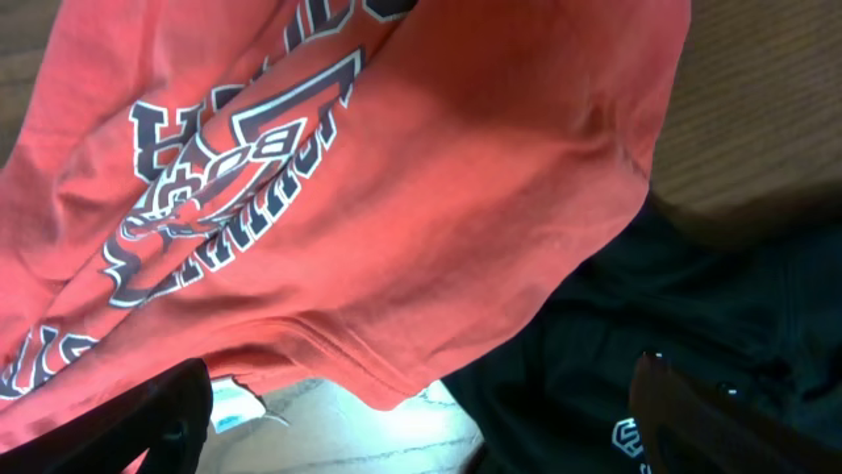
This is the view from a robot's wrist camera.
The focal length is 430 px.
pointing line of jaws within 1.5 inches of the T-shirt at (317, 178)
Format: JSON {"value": false}
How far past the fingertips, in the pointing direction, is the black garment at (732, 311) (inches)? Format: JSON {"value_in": 4.8}
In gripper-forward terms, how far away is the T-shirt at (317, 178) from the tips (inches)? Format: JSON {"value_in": 5.2}
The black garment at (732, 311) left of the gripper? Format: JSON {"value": false}
